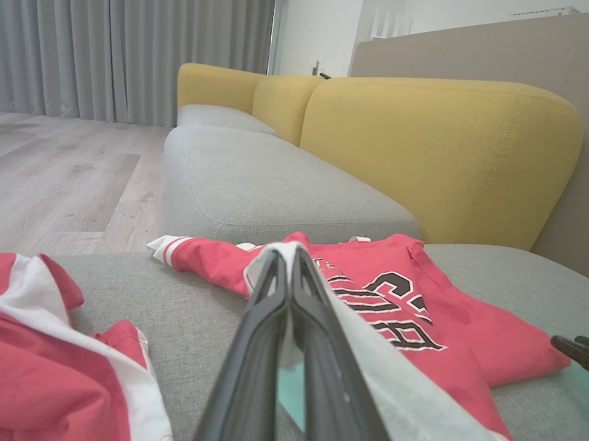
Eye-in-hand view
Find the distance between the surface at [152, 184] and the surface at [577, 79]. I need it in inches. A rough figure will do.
67 inches
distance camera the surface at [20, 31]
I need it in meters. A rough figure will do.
2.53 meters
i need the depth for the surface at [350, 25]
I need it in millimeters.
1764 millimeters
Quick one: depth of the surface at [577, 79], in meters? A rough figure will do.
0.76 meters
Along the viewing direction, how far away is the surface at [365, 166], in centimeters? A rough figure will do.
106 centimeters
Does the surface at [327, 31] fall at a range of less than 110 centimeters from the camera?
no
